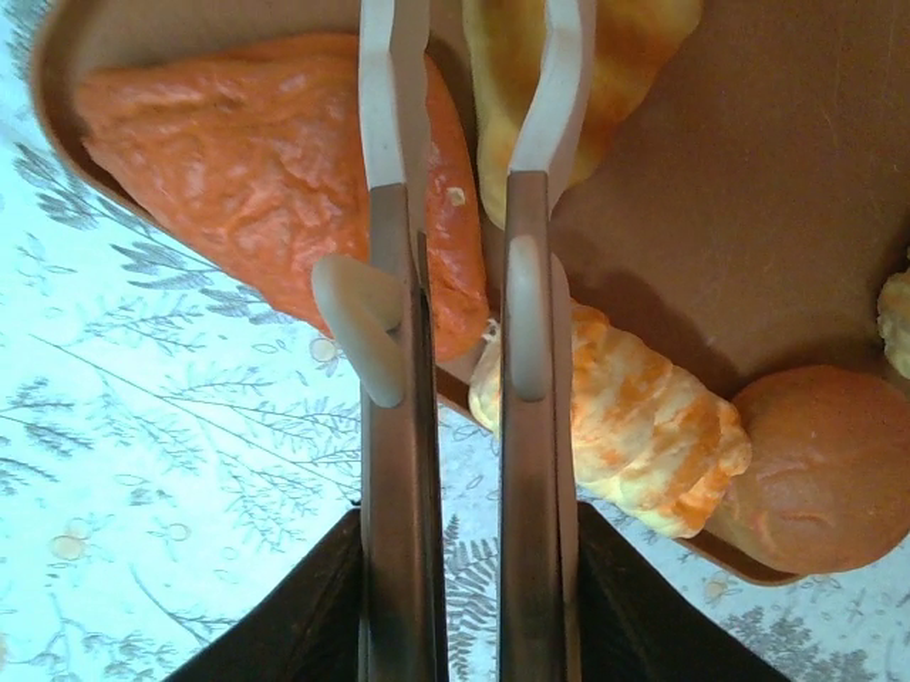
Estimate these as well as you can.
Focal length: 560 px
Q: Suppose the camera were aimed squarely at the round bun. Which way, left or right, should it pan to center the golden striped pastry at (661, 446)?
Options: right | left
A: left
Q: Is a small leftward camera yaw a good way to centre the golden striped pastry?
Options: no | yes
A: no
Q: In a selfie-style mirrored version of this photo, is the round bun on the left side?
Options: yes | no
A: yes
